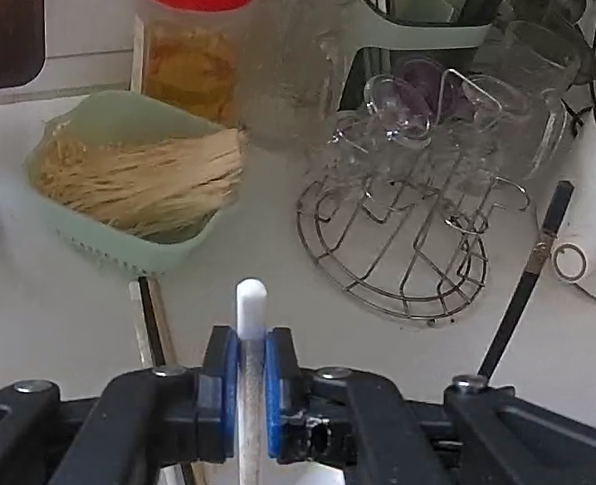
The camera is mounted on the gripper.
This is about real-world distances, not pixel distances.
The distance separating point column 331, row 448 and point column 261, row 150 is roughly 483 mm.
The distance separating point column 47, row 421 and point column 178, row 75 is roughly 420 mm.
The distance separating point column 481, row 352 and point column 110, row 435 is roughly 439 mm.
Point column 261, row 150 lies at roughly 569 mm from the camera.
The nearer to the camera, of point column 110, row 435 and point column 331, row 448, is point column 110, row 435.
